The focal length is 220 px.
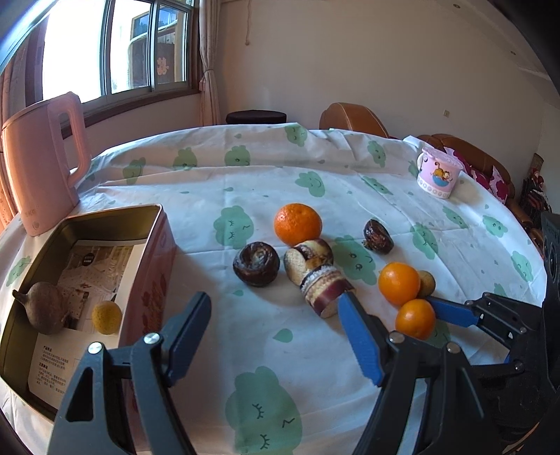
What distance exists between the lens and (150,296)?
0.418 ft

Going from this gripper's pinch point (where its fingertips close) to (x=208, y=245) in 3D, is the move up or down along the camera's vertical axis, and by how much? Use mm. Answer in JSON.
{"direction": "up", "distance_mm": 29}

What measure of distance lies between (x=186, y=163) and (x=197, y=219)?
0.16 m

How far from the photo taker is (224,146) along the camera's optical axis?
33.9 cm

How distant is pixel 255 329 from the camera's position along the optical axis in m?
0.14

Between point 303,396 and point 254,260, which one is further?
point 254,260

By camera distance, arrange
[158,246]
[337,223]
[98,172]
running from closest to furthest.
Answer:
1. [158,246]
2. [337,223]
3. [98,172]

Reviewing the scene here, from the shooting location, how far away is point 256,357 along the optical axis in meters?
0.13

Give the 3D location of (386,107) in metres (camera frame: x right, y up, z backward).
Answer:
(1.295, 1.515, -1.870)

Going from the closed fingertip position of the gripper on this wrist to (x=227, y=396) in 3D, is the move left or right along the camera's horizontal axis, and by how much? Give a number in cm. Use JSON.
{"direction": "left", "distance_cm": 2.8}

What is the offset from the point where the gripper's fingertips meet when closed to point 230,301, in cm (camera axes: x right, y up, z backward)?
(-3.4, -1.3, -2.9)

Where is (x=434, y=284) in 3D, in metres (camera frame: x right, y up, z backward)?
(0.148, -0.041, -0.154)

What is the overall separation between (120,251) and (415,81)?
9.539 feet

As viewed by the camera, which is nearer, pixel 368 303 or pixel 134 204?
pixel 368 303

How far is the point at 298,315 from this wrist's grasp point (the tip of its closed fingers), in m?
0.04

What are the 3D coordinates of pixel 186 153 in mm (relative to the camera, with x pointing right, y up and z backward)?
(-151, 149, -325)

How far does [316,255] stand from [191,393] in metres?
0.14

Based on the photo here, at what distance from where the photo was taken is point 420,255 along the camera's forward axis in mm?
208

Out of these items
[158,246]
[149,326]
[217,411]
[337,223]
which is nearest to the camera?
[217,411]

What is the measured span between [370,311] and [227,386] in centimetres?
12.3

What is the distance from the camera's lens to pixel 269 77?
6.153 feet

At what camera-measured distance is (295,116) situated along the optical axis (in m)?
2.15

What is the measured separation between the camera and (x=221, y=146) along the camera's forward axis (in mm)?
338

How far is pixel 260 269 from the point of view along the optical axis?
162 millimetres

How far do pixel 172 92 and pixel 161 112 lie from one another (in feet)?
0.81

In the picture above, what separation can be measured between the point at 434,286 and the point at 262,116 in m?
2.04

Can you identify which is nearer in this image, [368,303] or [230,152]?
[368,303]
